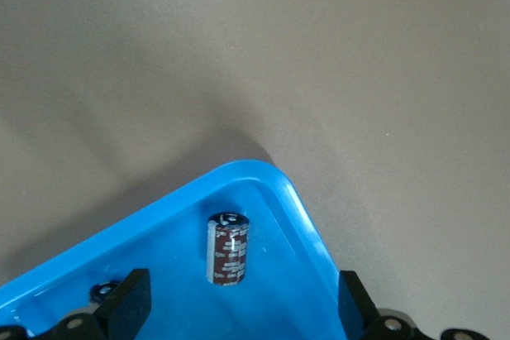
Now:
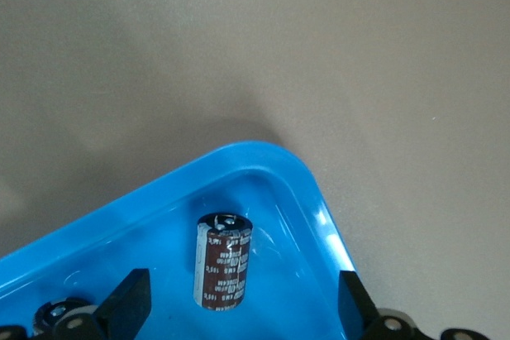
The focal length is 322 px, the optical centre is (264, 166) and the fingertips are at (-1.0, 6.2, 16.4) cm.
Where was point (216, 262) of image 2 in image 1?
[222, 249]
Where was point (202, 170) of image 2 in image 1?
[209, 181]
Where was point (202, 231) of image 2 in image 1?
[211, 226]
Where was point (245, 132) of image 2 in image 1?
[240, 151]
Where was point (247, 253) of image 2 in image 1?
[245, 242]
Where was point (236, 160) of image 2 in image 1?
[234, 174]
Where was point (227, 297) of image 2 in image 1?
[232, 275]
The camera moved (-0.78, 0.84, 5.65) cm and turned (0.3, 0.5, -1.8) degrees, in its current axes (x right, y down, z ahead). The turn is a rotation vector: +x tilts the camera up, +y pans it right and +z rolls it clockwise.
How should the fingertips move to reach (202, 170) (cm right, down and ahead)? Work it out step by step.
Same point in image 1: (209, 181)
Lens distortion: small, but the point shifts too little to triangulate reliably
Depth by eye ≈ 15.2 cm
Right of the camera = (x − centre x) × depth / focal length = (202 − 264) × 15.2 / 322 = -2.9 cm
Down from the camera = (y − centre y) × depth / focal length = (170 − 166) × 15.2 / 322 = 0.2 cm
Offset = (right, down, depth) − fingertips = (-2.9, 0.2, 15.2) − (-1.0, 6.2, 16.4) = (-1.9, -6.0, -1.2) cm
Would closing now pinch that exact spot? no
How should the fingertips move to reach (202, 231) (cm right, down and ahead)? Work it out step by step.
Same point in image 1: (211, 226)
Lens distortion: small
With the camera's turn undone = (211, 226) rotated by (-0.3, -0.5, 1.8) degrees = (206, 226)
Parallax in y = 226 − 231 = -5 px, too small to triangulate
Depth by eye ≈ 16.5 cm
Right of the camera = (x − centre x) × depth / focal length = (202 − 264) × 16.5 / 322 = -3.2 cm
Down from the camera = (y − centre y) × depth / focal length = (231 − 166) × 16.5 / 322 = 3.3 cm
Offset = (right, down, depth) − fingertips = (-3.2, 3.3, 16.5) − (-1.0, 6.2, 16.4) = (-2.2, -2.9, 0.1) cm
Would closing now pinch that exact spot? no
